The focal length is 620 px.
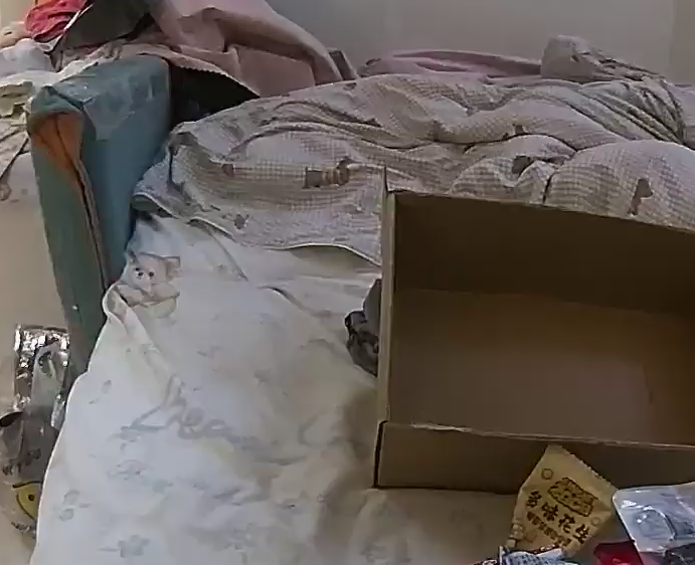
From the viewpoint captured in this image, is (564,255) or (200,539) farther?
(564,255)

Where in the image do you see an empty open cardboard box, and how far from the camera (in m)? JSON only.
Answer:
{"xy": [580, 339], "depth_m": 0.481}

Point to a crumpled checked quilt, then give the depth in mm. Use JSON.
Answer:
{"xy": [550, 150], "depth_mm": 778}

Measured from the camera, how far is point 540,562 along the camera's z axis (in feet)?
0.817

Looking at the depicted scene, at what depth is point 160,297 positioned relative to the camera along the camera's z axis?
630mm

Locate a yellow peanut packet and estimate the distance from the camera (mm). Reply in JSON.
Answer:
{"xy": [559, 500], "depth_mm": 311}

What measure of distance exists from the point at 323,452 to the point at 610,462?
194 millimetres

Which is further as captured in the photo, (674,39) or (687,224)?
(674,39)

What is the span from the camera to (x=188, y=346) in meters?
0.546

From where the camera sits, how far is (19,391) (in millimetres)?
924

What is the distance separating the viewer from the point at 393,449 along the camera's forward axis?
1.135 feet

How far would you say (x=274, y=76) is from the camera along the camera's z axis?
3.923ft

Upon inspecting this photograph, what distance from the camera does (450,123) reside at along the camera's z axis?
2.816ft

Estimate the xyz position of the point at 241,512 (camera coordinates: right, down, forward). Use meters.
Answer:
(-0.068, 0.142, 0.366)

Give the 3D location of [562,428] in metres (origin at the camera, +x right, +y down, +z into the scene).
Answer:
(0.158, 0.103, 0.425)

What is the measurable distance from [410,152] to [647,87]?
409 mm

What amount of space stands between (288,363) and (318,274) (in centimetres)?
17.1

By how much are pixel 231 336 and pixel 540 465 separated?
0.331 m

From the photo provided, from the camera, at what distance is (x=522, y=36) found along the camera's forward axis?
1.756 m

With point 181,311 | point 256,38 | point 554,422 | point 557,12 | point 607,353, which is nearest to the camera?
point 554,422
